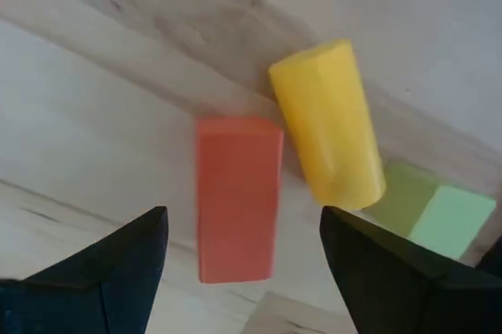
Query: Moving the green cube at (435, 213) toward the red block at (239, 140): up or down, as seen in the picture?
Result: Up.
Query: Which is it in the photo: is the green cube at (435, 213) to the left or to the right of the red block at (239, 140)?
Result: Right.
